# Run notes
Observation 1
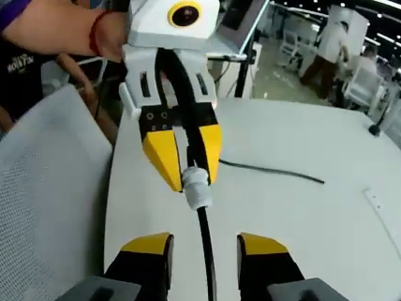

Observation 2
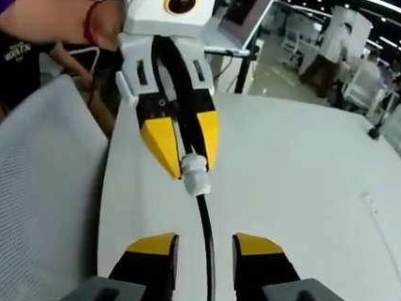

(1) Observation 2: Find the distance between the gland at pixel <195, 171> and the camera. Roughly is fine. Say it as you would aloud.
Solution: Thirteen centimetres.
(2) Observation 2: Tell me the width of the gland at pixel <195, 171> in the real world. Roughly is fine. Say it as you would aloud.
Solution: Two centimetres.
